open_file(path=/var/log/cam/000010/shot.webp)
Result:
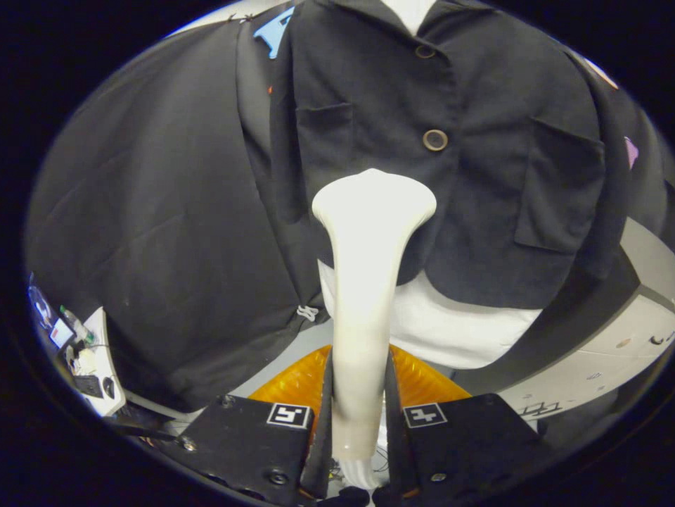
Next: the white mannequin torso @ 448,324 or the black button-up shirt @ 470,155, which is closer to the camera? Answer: black button-up shirt
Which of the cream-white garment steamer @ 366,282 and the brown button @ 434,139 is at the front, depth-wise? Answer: cream-white garment steamer
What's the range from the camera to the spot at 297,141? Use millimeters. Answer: 247
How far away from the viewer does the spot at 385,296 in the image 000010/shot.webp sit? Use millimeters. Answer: 128
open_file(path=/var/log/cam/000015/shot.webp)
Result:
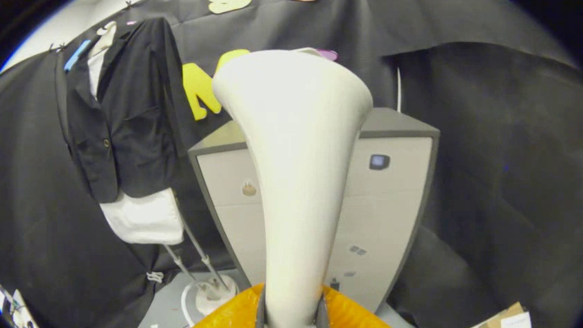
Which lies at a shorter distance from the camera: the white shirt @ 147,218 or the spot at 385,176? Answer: spot at 385,176
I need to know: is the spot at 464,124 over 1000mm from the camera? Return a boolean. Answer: false
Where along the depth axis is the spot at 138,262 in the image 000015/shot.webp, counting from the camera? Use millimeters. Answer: 1188
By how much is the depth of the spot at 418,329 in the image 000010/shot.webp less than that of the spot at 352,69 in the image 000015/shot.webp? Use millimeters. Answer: 570
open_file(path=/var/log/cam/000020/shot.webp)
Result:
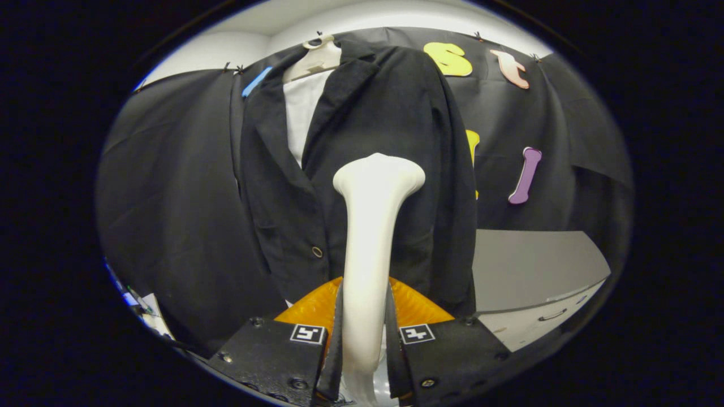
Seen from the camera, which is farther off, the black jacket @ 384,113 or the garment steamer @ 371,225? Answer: black jacket
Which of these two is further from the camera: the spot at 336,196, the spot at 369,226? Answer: spot at 336,196
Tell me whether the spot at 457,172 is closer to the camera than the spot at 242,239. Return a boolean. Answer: true
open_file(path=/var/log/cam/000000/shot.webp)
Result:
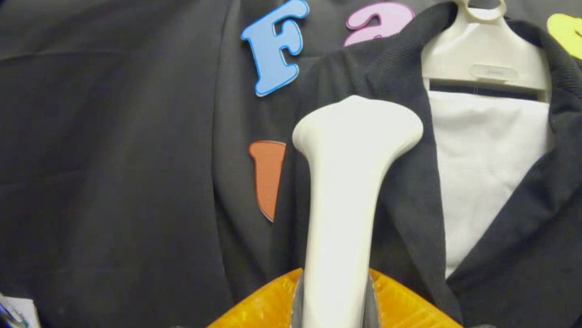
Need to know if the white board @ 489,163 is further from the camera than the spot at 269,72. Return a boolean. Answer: false
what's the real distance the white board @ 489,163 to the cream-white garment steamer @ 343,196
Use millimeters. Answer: 139
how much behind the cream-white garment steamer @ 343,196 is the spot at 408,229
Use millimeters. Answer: 50
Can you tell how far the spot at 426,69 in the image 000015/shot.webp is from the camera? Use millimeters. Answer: 582
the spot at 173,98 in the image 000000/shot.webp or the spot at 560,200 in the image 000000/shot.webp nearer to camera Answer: spot at 560,200 in the image 000000/shot.webp
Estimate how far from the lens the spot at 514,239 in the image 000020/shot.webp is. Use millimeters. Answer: 334
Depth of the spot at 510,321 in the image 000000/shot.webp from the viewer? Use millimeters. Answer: 132
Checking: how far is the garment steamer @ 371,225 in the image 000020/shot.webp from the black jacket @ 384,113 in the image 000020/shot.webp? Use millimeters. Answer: 178
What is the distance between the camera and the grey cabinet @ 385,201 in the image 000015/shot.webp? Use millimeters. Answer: 460
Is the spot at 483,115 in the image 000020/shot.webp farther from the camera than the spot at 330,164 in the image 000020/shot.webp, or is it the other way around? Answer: spot at 483,115 in the image 000020/shot.webp
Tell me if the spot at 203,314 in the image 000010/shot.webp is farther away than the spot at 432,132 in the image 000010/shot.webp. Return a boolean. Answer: true
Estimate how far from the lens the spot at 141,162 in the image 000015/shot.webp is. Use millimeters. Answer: 477
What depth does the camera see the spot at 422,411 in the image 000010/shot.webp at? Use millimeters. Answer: 58
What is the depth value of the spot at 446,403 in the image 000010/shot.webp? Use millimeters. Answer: 60
